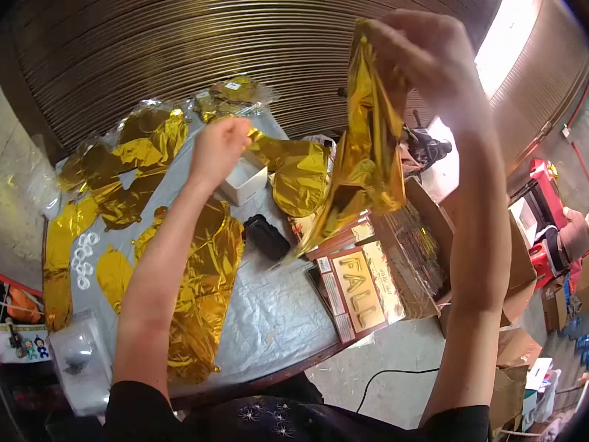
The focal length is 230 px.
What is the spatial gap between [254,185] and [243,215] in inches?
2.99

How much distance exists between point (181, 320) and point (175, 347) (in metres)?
0.061

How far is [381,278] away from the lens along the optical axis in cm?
47.7

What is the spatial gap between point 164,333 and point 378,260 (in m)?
0.450

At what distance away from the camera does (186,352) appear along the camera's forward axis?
36.0cm

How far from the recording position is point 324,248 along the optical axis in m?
0.480

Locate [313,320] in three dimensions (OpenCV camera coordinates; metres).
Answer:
(0.041, 0.202, 0.433)

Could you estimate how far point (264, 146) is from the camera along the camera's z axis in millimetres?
615

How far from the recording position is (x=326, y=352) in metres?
0.392

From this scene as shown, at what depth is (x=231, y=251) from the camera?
1.556 ft

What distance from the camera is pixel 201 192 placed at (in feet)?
0.921

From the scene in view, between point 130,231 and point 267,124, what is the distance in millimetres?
497

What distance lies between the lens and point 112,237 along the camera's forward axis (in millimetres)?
432

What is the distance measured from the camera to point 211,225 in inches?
19.26

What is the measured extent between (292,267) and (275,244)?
0.062m

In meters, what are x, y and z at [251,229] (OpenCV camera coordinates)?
(-0.093, 0.020, 0.492)

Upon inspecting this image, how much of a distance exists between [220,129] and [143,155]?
413 mm

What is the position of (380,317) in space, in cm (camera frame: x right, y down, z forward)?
(18.7, 20.7, 43.3)
